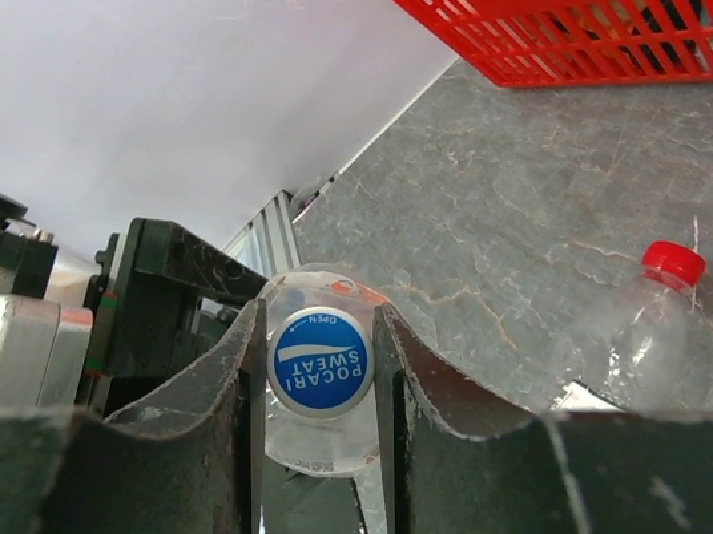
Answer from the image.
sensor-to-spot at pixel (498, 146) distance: 50.5 cm
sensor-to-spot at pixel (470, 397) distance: 8.2 cm
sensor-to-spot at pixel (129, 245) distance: 19.4 cm
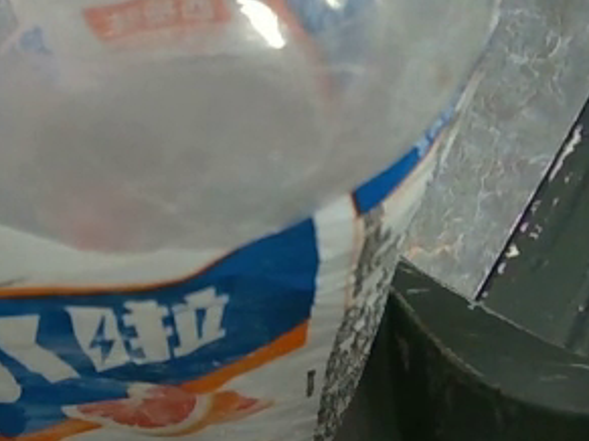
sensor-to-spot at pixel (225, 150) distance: 4.4 cm
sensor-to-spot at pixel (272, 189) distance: 4.5 cm
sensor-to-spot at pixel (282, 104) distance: 4.5 cm
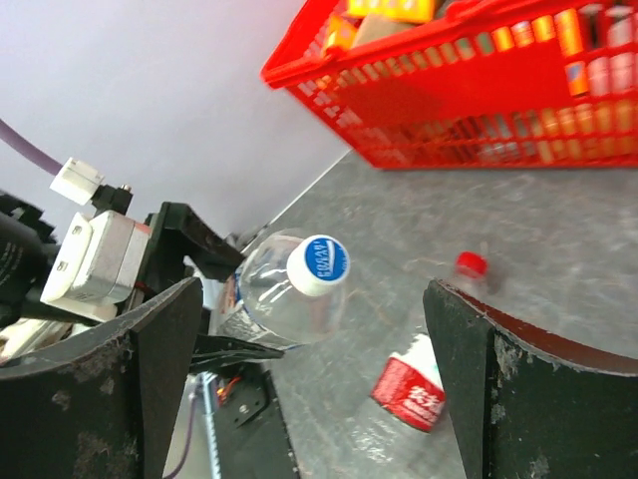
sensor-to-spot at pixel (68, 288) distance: 18.8 cm
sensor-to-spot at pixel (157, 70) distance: 62.5 cm
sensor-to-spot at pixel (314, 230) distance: 66.9 cm
